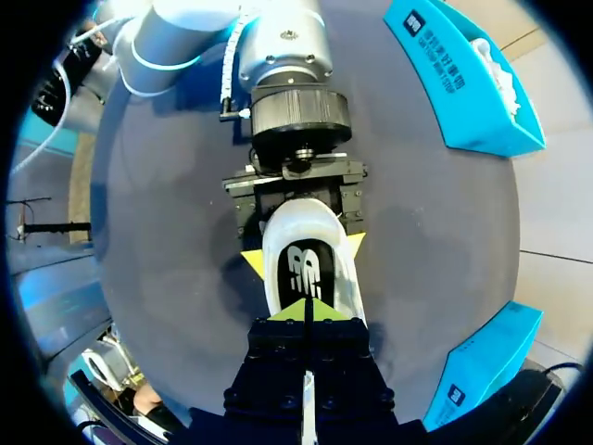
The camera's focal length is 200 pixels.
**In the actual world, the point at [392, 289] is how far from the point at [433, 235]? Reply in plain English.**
A straight line from the point at [392, 289] to the point at [433, 235] would be 10.3 cm long.

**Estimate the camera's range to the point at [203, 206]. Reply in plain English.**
Along the camera's viewing axis, the point at [203, 206] is 21.1 cm out.

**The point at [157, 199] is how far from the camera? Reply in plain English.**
The point at [157, 199] sits 20.1 cm from the camera.

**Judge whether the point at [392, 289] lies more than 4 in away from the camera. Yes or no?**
Yes

